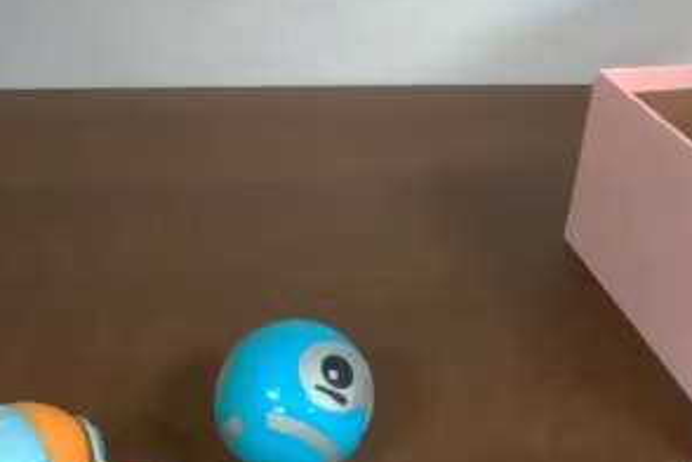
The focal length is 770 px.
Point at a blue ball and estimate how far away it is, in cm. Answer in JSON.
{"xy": [297, 383], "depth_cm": 26.1}
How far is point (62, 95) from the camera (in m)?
0.60
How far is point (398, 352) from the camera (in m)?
0.35
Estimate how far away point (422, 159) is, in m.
0.52
